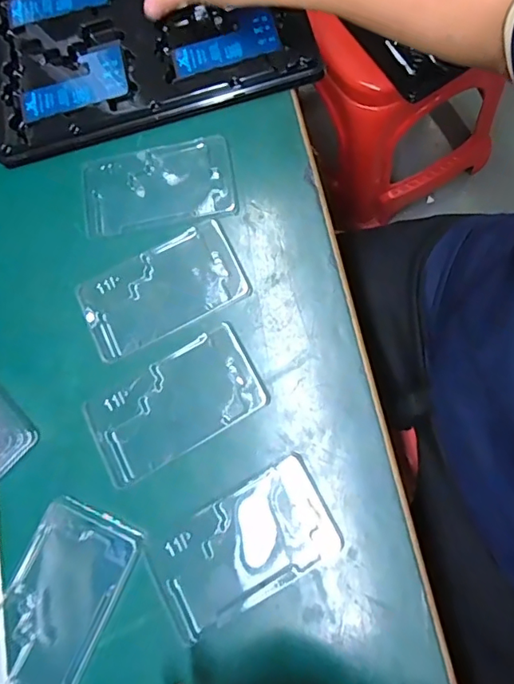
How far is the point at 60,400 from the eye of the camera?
0.435 meters

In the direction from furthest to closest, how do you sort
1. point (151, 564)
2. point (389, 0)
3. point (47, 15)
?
point (47, 15)
point (151, 564)
point (389, 0)

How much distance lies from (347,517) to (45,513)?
217 millimetres

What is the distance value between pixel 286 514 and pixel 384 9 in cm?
38.0

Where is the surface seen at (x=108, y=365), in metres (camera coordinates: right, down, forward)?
(-0.113, 0.013, 0.433)

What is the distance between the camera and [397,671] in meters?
0.391

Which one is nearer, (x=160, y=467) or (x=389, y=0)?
(x=389, y=0)

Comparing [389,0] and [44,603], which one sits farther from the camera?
[44,603]

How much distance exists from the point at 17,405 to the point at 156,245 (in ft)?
0.524

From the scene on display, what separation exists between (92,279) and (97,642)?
0.843ft

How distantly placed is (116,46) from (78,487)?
368 mm

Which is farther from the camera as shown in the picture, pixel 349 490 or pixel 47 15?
pixel 47 15

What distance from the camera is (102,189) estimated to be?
44.7 centimetres

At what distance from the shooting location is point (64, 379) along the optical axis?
43.6 cm

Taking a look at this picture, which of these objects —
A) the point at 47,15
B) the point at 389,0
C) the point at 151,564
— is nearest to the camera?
the point at 389,0

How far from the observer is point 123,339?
1.427 feet

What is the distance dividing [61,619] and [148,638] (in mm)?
62

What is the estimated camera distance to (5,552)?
44.1 centimetres

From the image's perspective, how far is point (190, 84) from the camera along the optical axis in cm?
43.3

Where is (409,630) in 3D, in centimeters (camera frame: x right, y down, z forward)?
(10.6, 18.9, 38.8)

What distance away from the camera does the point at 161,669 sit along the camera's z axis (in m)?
0.416

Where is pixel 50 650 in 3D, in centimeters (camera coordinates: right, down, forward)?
(-13.8, 20.3, 42.3)

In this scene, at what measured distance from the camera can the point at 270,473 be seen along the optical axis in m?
0.413
